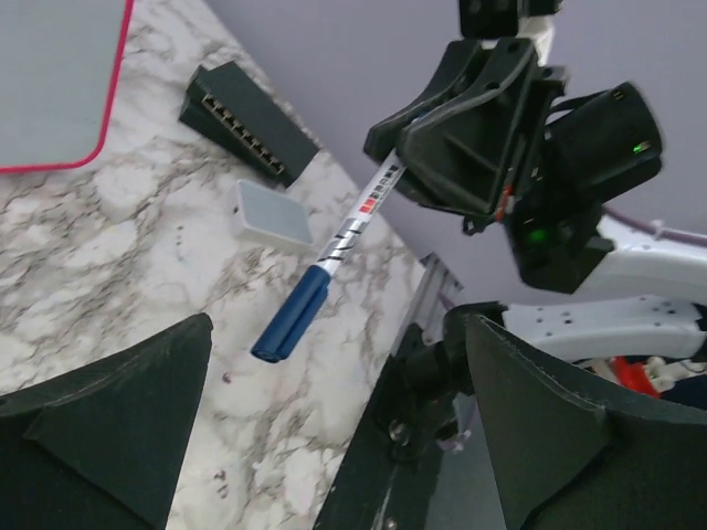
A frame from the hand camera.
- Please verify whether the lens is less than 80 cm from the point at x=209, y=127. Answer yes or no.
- Yes
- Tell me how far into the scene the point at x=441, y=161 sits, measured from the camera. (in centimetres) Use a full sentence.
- In camera coordinates, the point at x=441, y=161 has a depth of 21.2 cm.
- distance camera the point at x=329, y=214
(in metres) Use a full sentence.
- The range from the camera to the point at x=329, y=214 is 0.636 m.
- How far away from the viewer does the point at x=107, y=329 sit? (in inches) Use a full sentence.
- The distance from the camera to the point at x=107, y=329 is 12.7 in.
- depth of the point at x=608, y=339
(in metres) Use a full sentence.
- The depth of the point at x=608, y=339 is 0.442 m.
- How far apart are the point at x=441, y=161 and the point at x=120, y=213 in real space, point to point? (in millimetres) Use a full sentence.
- Measured point to point, the point at x=441, y=161 and the point at x=120, y=213 are 304 mm apart.
